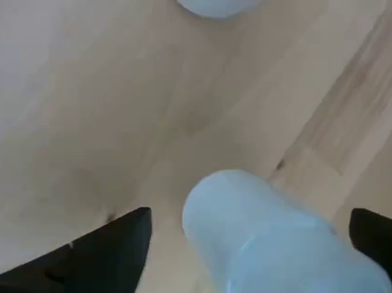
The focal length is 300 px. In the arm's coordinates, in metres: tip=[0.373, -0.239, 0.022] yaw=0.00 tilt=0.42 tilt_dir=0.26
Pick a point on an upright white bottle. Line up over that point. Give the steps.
Upright white bottle: pixel (285, 253)
Spot straight below the gripper: (240, 219)
Offset right in the image: about -0.006 m, after correcting for the viewing angle (in raw pixels, the point is right of the landing spot)
Offset up in the image: about 0.006 m, after correcting for the viewing angle (in raw pixels, the point is below the landing spot)
Image right, in the arm's axes = (cos(yaw), sin(yaw)) = (cos(0.00), sin(0.00)) = (1.000, 0.000)
Image up, in the arm's axes = (-sin(yaw), cos(yaw)) = (0.000, 1.000)
Move = offset right * image right + offset up * image up = -0.006 * (1.000, 0.000) + 0.006 * (0.000, 1.000) = (-0.006, 0.006) m
New position = tip + move = (0.373, -0.239) + (-0.006, 0.006) = (0.367, -0.233) m
Length of the move = sqrt((-0.006)^2 + 0.006^2) = 0.008 m
Already lined up (within 0.02 m)? 0.008 < 0.02, so yes
